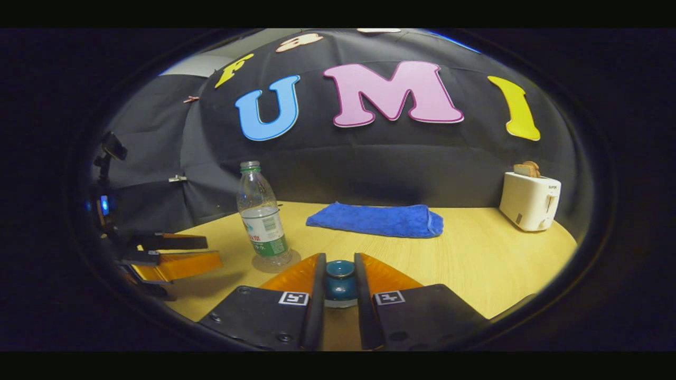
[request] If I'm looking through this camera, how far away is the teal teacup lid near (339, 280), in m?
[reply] 0.112 m
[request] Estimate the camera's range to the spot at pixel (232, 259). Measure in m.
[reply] 0.256 m
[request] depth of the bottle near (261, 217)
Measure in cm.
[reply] 20.9 cm
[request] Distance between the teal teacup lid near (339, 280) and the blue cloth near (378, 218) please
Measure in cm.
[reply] 31.2 cm
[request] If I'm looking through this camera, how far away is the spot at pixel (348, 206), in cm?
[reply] 52.1 cm
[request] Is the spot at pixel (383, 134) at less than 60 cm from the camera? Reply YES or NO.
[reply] YES
